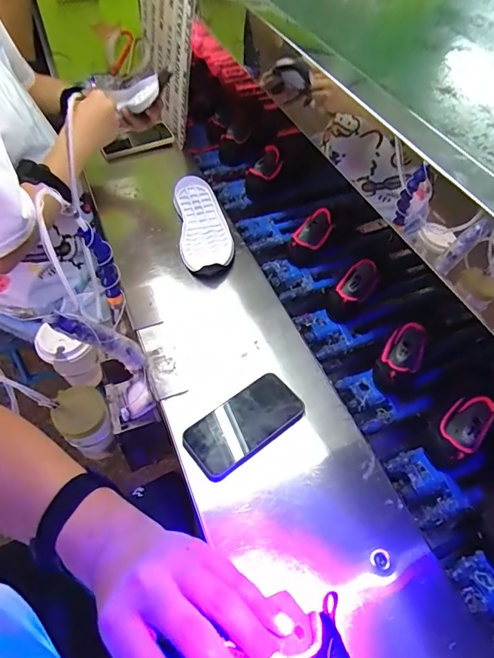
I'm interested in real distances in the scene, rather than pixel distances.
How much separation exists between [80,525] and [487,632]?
18.33 inches

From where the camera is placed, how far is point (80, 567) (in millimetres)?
326

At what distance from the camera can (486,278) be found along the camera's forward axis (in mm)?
880

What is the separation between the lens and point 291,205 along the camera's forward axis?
40.63 inches

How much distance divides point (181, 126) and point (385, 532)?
0.924 metres

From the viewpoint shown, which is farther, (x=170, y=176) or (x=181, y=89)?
(x=170, y=176)

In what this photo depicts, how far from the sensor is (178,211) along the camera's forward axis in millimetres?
894

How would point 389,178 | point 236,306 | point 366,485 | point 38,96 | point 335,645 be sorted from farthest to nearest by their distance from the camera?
point 389,178, point 38,96, point 236,306, point 366,485, point 335,645

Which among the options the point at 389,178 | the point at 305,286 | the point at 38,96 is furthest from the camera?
the point at 389,178

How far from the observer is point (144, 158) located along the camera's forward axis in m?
1.055

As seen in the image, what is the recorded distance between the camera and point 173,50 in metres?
0.949

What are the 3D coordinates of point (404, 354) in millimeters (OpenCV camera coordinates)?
(230, 38, 628)

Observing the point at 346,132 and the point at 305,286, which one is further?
the point at 346,132

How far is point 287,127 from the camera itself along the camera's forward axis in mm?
1123

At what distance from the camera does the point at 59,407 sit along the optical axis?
642 millimetres

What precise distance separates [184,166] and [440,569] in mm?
981

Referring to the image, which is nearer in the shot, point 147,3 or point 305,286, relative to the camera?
point 305,286

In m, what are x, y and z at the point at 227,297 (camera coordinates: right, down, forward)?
(-0.034, -0.055, 0.756)

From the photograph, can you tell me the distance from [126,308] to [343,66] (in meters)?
1.272

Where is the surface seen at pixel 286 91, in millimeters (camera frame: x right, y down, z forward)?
(80, -481, 870)

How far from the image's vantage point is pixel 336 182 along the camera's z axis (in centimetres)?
101.0

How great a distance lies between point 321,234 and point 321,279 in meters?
0.087

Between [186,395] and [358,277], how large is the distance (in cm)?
34.7
